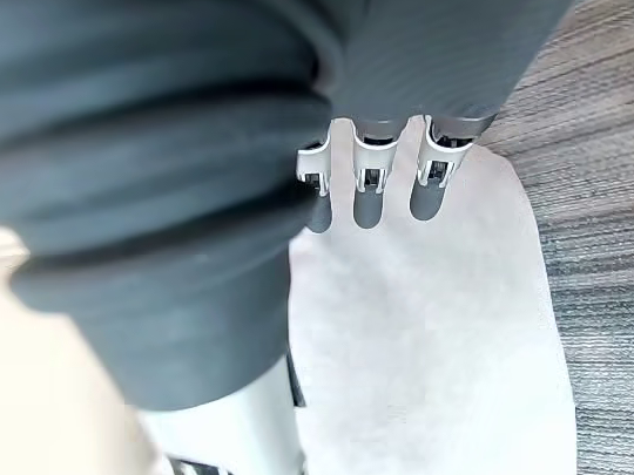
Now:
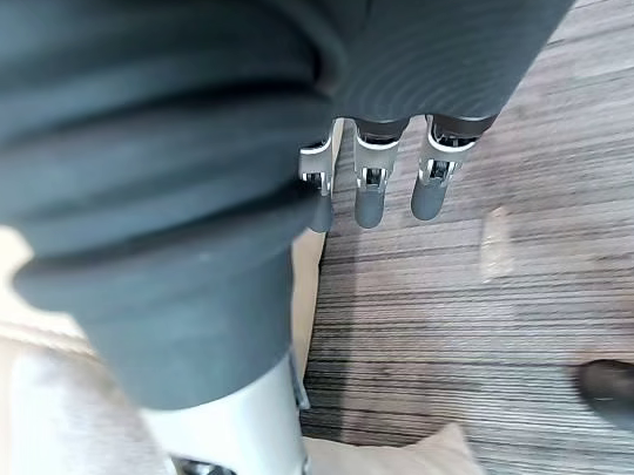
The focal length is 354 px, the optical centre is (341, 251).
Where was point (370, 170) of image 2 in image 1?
on the gripper
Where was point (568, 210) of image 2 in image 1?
out of view
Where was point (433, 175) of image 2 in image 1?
on the gripper
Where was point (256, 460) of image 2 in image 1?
on the gripper
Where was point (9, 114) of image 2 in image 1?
on the gripper
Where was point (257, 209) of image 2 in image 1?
on the gripper
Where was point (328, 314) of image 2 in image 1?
hidden
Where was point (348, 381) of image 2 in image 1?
hidden
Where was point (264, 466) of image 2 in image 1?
on the gripper
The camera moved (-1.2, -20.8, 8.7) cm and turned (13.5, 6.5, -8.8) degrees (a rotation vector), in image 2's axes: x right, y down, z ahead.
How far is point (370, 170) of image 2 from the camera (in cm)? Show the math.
In image 1: it moves with the camera, so can't triangulate
Depth by eye ≈ 16.1 cm
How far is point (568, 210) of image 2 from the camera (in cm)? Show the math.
In image 1: out of view, so can't triangulate
Depth by eye ≈ 46.4 cm
